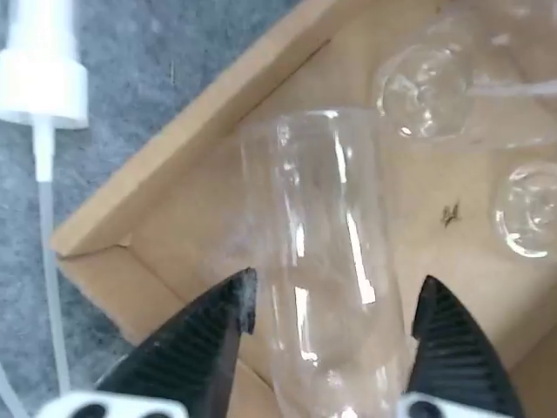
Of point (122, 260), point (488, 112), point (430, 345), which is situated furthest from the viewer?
point (488, 112)

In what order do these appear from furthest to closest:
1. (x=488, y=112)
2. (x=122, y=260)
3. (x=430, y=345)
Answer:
(x=488, y=112) → (x=122, y=260) → (x=430, y=345)

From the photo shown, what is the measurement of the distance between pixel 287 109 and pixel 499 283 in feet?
0.342

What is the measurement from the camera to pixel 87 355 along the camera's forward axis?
128 millimetres

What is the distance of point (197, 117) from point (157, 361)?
5.5 centimetres

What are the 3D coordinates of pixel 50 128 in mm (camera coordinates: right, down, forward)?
(-67, -23, 111)

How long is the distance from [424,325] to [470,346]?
12 millimetres

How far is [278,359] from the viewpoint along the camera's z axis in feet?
0.425

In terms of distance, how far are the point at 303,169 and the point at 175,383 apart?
75mm

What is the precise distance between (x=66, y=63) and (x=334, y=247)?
9.4 centimetres

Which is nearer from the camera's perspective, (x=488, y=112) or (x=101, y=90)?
(x=101, y=90)

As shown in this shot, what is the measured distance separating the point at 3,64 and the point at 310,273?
0.105 meters

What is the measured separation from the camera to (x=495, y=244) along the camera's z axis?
0.493 ft

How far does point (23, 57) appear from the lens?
0.336ft

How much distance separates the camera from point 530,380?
145 millimetres

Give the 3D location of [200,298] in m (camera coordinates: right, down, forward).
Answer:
(-0.024, 0.024, 0.108)

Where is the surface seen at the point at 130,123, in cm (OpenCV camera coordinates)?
(-5.1, -2.8, 12.6)

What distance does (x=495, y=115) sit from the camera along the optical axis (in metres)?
0.146

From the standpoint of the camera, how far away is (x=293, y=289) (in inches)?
5.05

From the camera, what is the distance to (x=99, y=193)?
0.088 metres

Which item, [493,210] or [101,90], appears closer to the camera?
[101,90]

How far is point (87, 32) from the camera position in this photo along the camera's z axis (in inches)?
4.82

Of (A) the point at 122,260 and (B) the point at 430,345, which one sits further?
(A) the point at 122,260
